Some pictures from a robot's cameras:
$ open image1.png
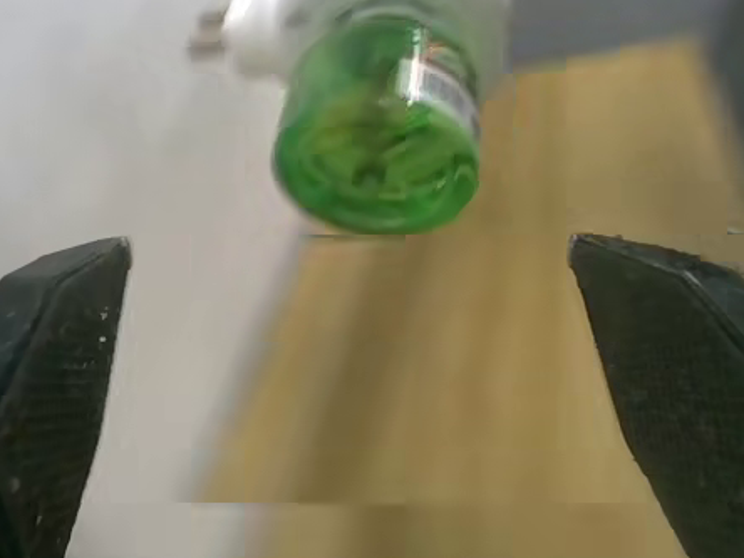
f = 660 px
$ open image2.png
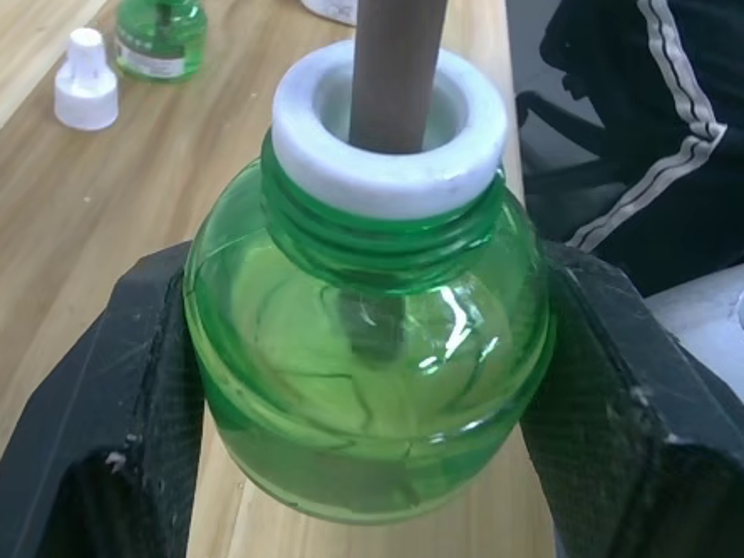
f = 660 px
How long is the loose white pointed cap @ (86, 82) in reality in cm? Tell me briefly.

Maybe 4.0 centimetres.

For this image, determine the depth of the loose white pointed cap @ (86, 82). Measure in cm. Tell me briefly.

That's 25.9 centimetres.

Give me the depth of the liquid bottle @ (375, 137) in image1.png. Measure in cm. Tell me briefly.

The camera is 13.2 centimetres from the liquid bottle @ (375, 137) in image1.png.

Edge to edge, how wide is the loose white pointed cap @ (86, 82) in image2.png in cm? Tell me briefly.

About 2.3 centimetres, judging by the image.

